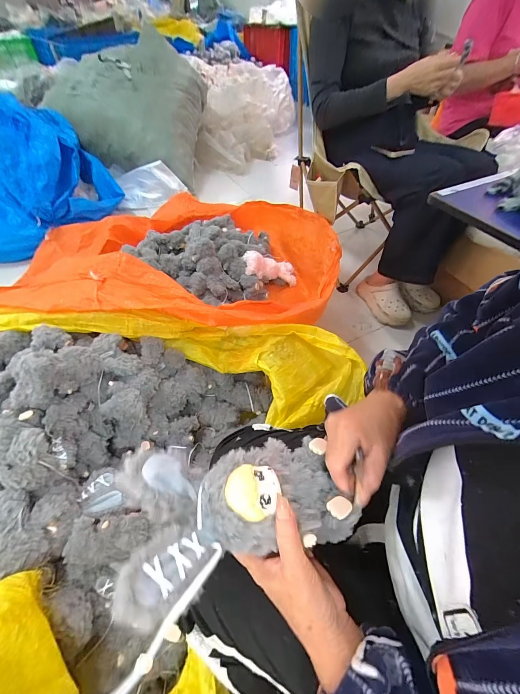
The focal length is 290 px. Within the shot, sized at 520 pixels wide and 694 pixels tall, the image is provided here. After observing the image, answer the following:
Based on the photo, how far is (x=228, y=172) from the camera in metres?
1.932

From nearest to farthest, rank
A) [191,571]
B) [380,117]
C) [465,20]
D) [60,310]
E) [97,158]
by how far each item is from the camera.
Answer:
[191,571]
[60,310]
[380,117]
[465,20]
[97,158]

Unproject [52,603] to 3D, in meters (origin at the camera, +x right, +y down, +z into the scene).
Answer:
(-0.332, 0.412, 0.473)

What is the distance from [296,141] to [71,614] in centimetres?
280.9

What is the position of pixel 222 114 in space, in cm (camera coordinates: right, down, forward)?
(-23.9, -147.8, 187.4)

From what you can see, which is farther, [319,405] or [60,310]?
[60,310]

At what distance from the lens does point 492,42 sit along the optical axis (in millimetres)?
1055

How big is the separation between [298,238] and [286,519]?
109.0 centimetres

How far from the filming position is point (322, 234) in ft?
3.342

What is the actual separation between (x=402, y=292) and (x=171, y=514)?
1069 mm

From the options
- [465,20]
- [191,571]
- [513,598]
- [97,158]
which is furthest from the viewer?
[97,158]

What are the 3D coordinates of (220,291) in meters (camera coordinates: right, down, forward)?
(-0.142, -0.200, 1.068)

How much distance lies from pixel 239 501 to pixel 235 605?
0.378 feet

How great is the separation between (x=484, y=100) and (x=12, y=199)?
194.9 centimetres

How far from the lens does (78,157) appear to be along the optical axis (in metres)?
1.365

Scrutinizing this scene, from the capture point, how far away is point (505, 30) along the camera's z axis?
1.050 m

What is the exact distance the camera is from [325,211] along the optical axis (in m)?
1.049

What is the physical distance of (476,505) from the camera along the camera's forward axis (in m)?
0.204

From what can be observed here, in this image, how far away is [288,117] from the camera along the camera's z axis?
2.302 metres

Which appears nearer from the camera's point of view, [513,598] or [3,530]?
[513,598]

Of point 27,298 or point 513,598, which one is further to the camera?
point 27,298

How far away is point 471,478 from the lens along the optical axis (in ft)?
0.709

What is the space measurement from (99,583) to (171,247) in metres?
1.112
